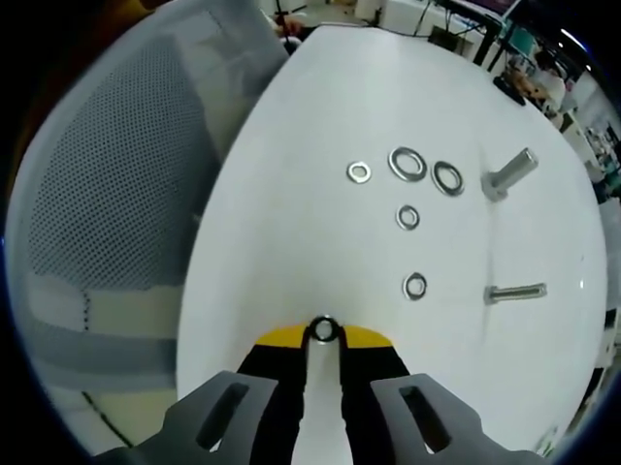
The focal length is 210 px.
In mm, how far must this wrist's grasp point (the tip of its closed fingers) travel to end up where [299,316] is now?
19

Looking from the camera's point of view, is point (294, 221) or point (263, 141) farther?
point (263, 141)

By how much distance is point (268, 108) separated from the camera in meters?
0.18

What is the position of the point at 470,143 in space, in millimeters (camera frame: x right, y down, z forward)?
(169, -103, 164)

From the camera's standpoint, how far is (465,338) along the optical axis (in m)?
0.11

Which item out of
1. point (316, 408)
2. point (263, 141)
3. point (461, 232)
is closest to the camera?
point (316, 408)

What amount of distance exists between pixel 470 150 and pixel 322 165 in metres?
0.16

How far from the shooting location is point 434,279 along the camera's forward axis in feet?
0.42

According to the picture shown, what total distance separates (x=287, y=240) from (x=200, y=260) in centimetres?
6.9

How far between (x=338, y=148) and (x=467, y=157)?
0.447 feet

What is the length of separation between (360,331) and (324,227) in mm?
74

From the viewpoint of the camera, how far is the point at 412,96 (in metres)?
0.18

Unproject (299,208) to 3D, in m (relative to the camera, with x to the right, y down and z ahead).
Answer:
(-0.013, -0.020, 0.145)

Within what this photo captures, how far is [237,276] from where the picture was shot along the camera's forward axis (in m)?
0.13

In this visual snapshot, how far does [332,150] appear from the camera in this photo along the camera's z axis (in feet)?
0.52

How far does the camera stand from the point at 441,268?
5.11 inches

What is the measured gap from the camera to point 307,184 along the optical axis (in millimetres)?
150

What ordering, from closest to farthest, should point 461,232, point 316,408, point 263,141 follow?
point 316,408 < point 461,232 < point 263,141

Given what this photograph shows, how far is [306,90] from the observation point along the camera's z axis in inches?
7.29

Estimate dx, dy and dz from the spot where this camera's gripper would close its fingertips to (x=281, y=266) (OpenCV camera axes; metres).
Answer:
(-0.027, -0.042, 0.009)

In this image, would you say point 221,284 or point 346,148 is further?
point 346,148

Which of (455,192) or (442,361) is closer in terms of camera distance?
(442,361)

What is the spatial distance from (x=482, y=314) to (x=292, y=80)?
30.7cm

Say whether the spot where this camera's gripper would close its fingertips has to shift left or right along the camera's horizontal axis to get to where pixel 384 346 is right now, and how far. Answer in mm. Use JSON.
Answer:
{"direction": "right", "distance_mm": 26}

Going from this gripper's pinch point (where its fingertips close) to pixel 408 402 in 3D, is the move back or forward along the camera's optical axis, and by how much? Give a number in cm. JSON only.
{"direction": "back", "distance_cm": 7.8}

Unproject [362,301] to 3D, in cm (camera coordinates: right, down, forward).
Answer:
(2.9, 4.2, 12.6)

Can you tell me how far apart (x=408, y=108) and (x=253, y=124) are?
16.3 cm
